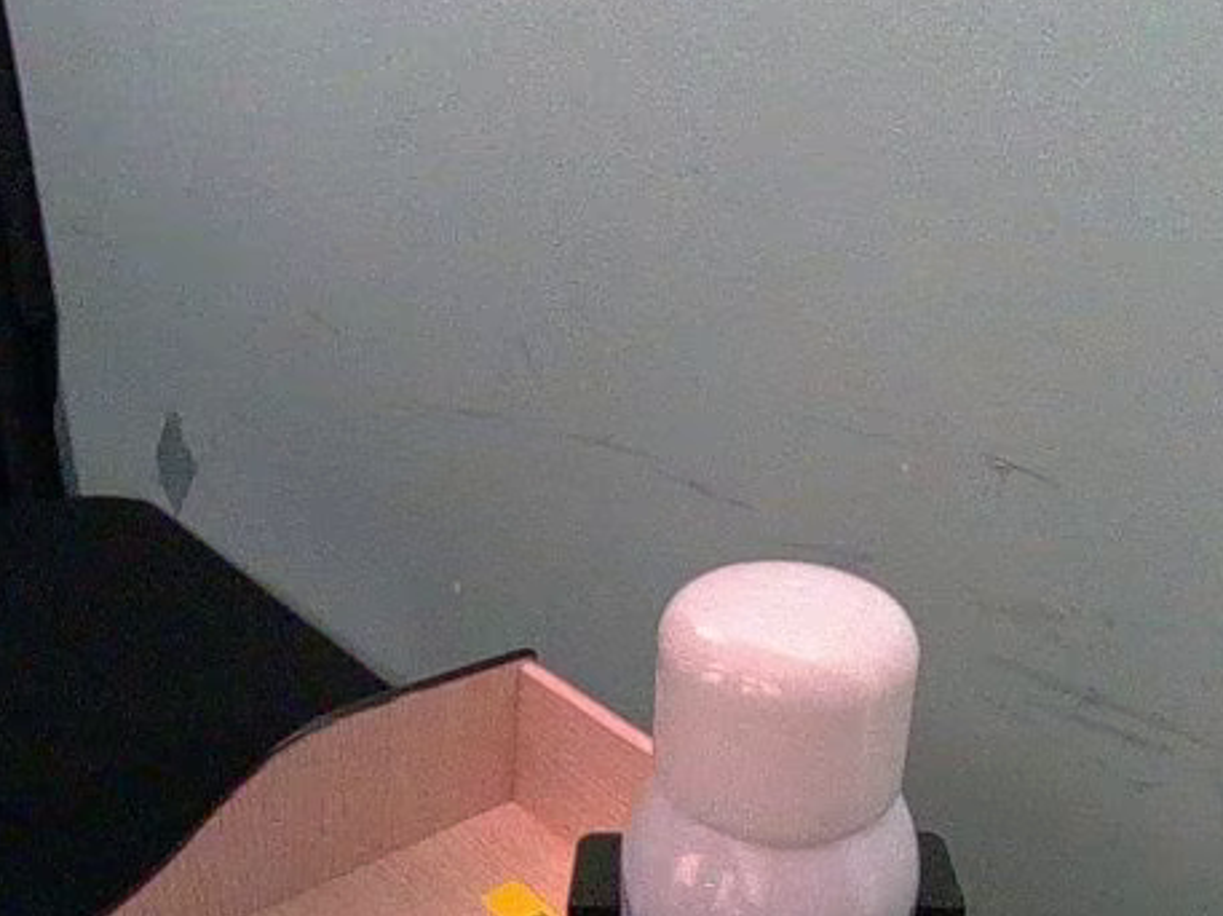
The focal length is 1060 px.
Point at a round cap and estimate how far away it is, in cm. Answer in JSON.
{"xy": [785, 676], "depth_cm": 12.1}
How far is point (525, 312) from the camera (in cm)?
45.9
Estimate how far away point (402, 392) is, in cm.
54.1
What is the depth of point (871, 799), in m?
0.13
